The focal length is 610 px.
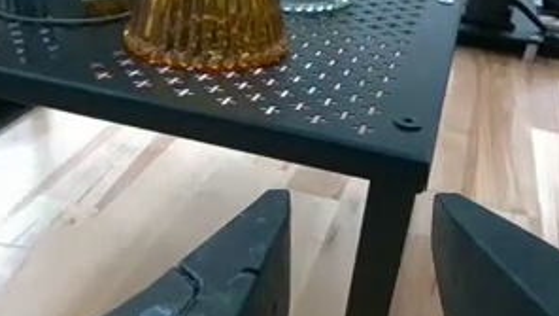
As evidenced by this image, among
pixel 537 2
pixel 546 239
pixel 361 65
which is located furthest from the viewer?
pixel 537 2

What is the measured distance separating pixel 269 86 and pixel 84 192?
0.215 m

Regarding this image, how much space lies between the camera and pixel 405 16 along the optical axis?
0.310 metres

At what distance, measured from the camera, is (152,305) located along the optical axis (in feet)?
0.225

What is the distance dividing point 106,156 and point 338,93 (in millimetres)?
259

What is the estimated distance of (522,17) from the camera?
2.398ft

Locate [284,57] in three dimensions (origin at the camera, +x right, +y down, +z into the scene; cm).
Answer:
(0.2, -4.1, 24.9)

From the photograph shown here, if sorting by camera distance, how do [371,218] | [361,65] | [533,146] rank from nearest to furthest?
[371,218]
[361,65]
[533,146]

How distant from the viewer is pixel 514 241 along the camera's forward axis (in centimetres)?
8.3

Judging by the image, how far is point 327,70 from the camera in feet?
0.784

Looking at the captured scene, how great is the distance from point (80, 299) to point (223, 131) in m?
0.161

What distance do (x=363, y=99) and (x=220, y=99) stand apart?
52 mm

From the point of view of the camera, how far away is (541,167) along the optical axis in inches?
18.09

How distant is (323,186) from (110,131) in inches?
6.65

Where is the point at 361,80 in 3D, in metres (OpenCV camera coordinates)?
(0.032, -0.030, 0.235)

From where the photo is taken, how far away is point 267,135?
0.651ft

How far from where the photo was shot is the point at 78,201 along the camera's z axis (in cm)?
38.9

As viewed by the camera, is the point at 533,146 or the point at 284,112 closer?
the point at 284,112

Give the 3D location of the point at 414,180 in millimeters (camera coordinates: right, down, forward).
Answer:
(43, 7, 191)

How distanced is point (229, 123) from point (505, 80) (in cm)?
48.3

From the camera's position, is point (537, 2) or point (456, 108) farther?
point (537, 2)

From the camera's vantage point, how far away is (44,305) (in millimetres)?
311

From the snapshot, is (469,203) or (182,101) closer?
(469,203)
